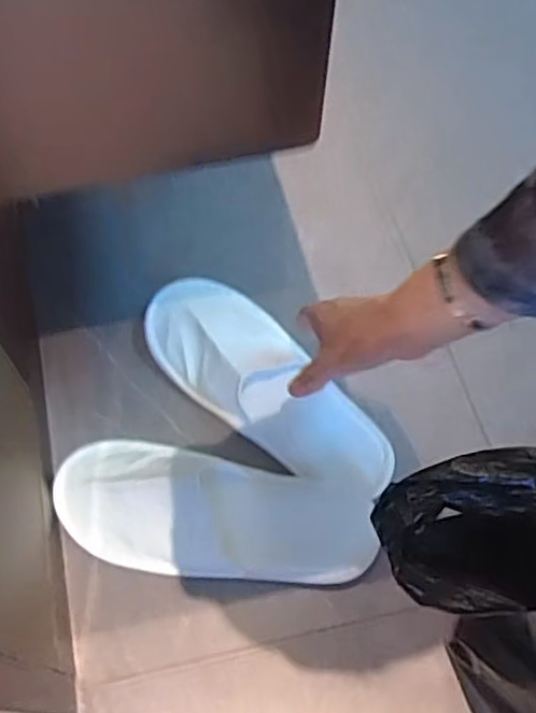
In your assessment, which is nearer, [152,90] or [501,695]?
[501,695]

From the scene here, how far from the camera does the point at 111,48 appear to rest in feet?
2.11

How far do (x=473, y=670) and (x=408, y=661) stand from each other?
0.247 feet

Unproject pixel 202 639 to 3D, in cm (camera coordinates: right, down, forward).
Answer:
(-5.4, 23.4, 56.8)

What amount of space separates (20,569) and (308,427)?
284 mm

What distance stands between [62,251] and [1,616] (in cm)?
34.9

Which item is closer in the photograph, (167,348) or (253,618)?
(253,618)

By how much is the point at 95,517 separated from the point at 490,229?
39.8 cm

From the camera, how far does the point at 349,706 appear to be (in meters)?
0.56

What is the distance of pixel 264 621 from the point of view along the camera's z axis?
0.58m

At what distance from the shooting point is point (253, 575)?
58.6 cm

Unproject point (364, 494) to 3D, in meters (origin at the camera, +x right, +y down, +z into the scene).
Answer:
(0.085, 0.123, 0.623)

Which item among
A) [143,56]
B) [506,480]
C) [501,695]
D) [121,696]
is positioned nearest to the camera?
[506,480]

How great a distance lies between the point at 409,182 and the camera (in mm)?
812

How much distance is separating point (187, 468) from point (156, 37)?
39.2 centimetres

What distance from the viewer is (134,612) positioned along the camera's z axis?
582 mm

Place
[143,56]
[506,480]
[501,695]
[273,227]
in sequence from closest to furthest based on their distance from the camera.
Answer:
[506,480]
[501,695]
[143,56]
[273,227]

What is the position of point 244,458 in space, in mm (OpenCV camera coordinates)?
(-21, 93, 629)

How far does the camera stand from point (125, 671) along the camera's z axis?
0.56 metres

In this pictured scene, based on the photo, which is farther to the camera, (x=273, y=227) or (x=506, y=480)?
(x=273, y=227)

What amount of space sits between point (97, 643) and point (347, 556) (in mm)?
218

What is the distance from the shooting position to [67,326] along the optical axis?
706 mm

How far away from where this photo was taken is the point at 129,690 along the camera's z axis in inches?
21.69
